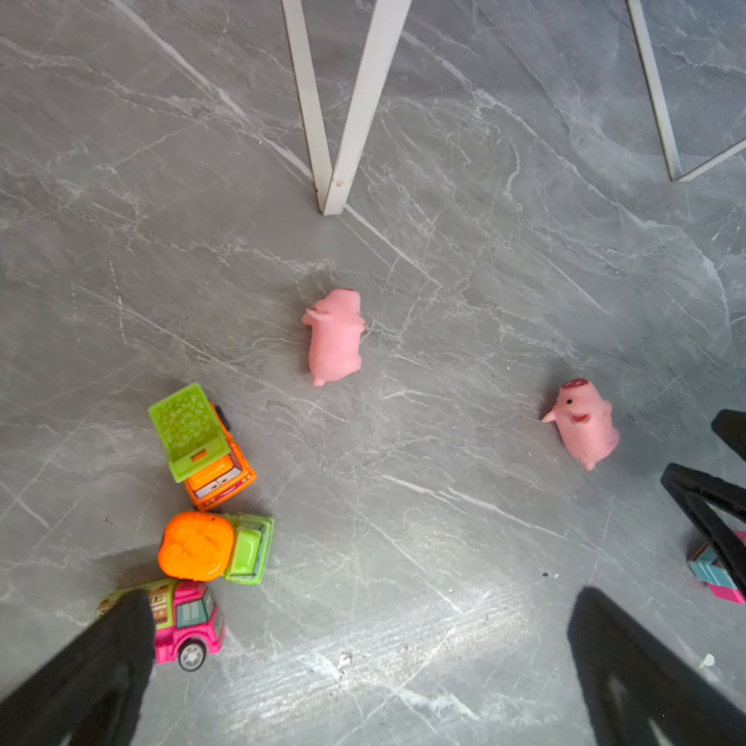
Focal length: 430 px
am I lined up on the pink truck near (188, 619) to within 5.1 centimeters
No.
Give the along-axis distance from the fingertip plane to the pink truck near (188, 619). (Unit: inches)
About 2.4 inches.
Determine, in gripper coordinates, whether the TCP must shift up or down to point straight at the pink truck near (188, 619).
Down.
